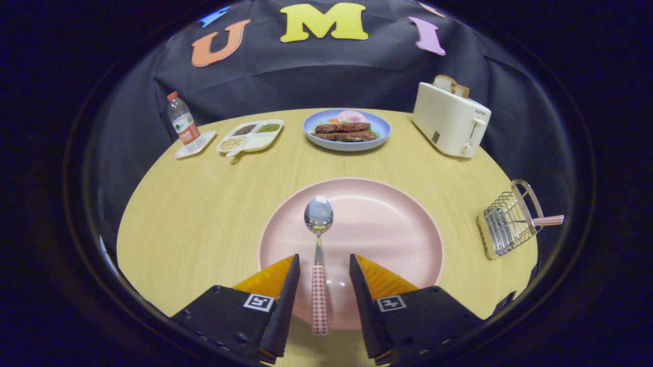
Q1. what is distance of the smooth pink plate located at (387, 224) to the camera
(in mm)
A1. Roughly 190 millimeters from the viewpoint.

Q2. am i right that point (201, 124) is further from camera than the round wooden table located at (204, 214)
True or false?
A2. True

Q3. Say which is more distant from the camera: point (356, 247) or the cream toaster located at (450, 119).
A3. Farther: the cream toaster located at (450, 119)

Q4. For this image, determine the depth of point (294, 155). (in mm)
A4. Roughly 307 millimeters from the viewpoint.

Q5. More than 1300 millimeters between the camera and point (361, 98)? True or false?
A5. False

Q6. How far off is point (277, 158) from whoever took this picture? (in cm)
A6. Somewhere near 30 centimeters.

